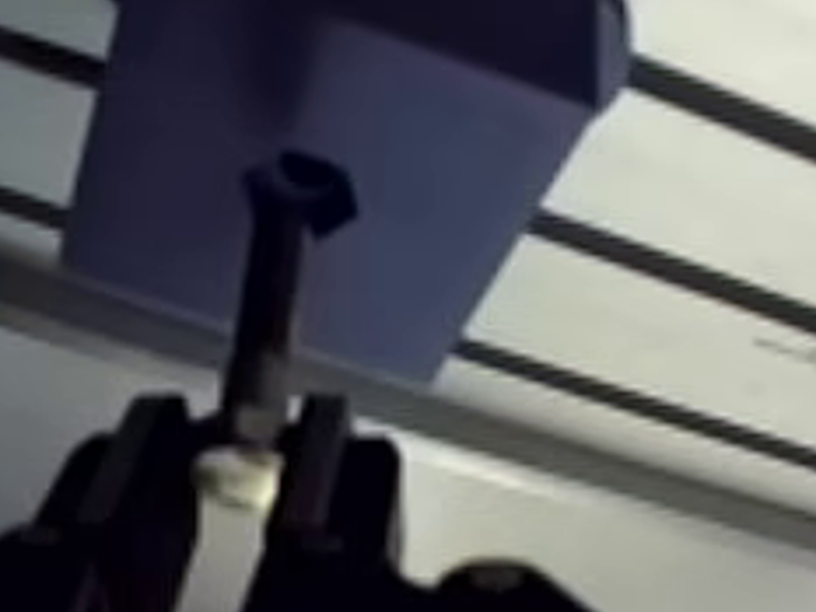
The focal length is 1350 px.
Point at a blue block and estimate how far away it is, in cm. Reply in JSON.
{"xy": [369, 26], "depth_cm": 19.7}
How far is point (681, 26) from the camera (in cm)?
27.4
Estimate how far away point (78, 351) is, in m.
0.34
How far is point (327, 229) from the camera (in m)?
0.23
